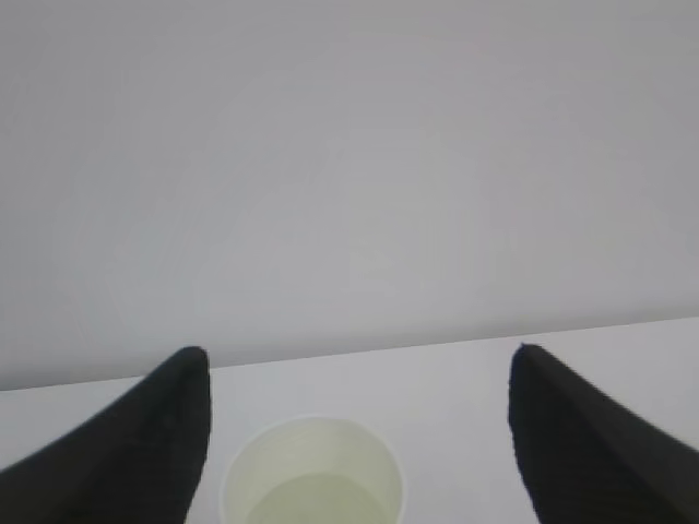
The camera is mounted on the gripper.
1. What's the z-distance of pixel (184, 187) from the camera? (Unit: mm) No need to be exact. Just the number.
425
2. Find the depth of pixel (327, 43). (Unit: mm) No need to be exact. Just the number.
387
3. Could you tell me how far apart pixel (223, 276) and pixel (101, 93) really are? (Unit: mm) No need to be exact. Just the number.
175
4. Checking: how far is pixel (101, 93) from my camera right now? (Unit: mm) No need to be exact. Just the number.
380
